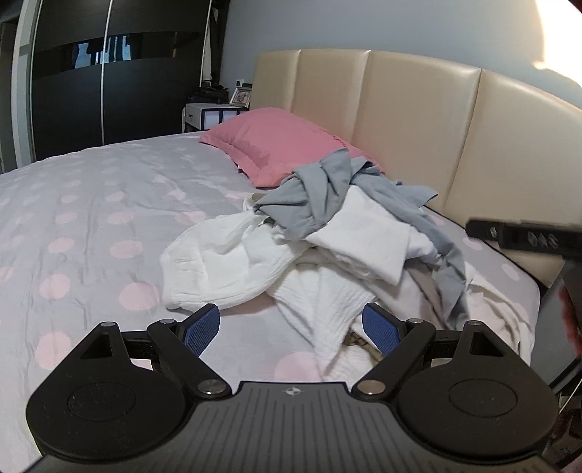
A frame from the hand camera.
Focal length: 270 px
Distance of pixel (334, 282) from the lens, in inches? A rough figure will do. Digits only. 14
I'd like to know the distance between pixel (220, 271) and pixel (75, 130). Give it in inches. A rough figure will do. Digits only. 95
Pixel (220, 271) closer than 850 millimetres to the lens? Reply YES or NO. YES
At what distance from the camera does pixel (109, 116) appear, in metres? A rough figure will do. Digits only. 1.82
